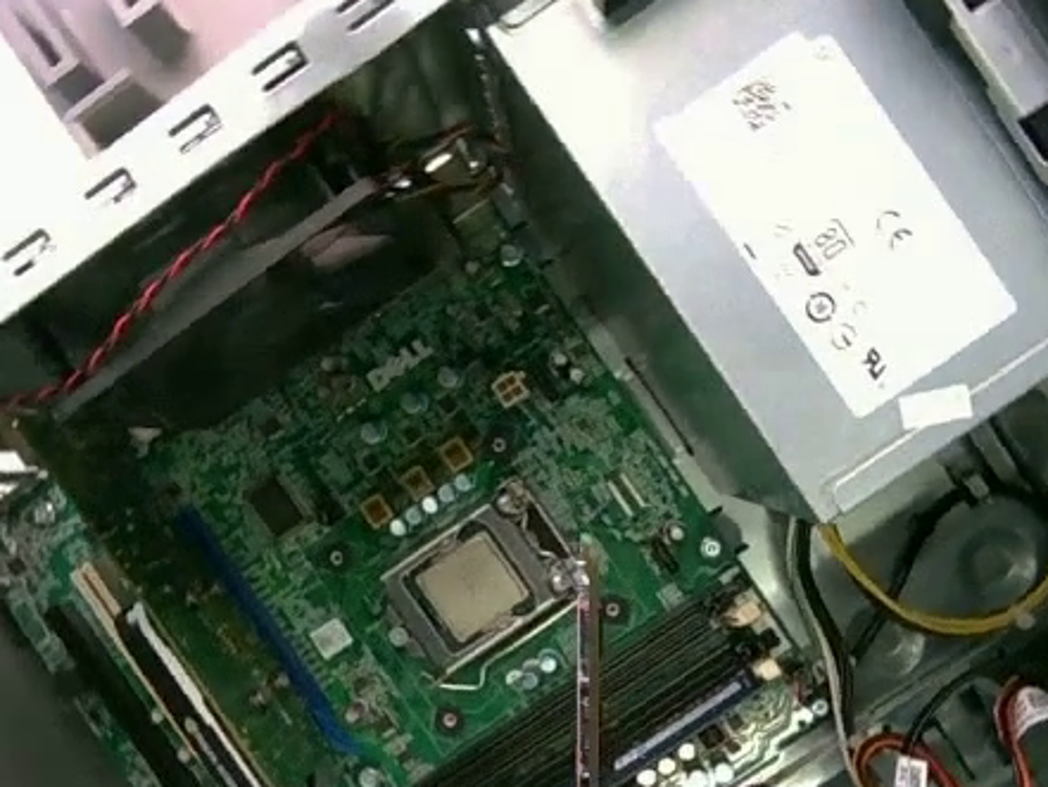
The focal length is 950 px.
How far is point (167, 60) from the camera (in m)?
0.36
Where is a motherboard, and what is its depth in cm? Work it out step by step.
Pixel: (298, 605)
Endpoints: (110, 750), (667, 450)
Size in the image = √((667 - 110)² + (750 - 450)²) = 633 px
Actual size ≈ 24.3 cm
Distance = focal length · actual size / size in the image = 950 · 24.3 / 633 = 36.5 cm
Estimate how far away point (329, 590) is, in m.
0.36
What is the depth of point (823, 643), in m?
0.35
